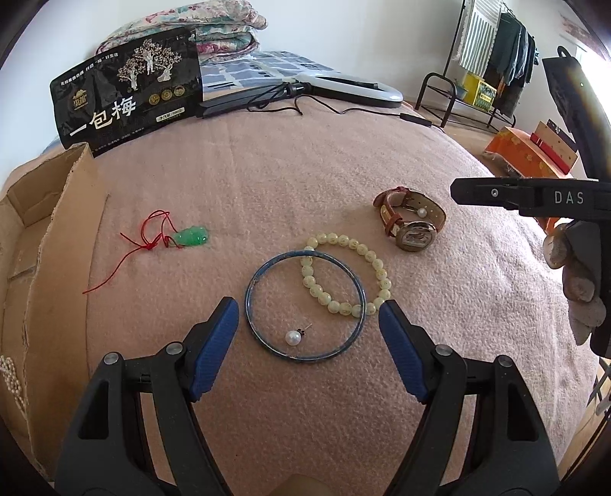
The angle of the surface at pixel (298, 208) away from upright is 90°.
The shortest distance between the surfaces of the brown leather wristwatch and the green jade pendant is 0.132 meters.
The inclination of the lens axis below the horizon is 52°.
